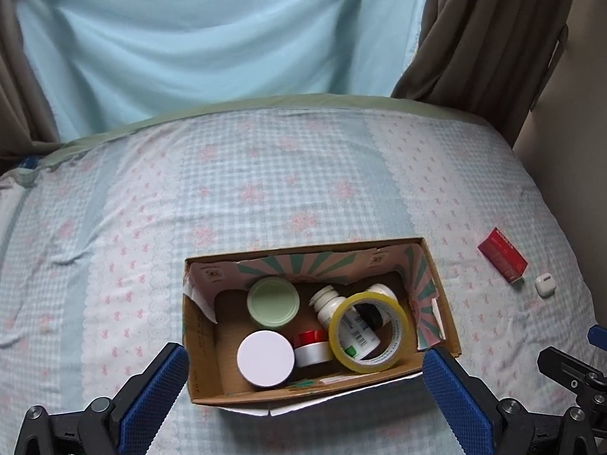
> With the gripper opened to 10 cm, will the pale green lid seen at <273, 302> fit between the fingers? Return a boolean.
true
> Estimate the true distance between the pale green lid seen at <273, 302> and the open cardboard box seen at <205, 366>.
roughly 12.3 cm
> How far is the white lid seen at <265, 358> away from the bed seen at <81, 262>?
roughly 41.4 cm
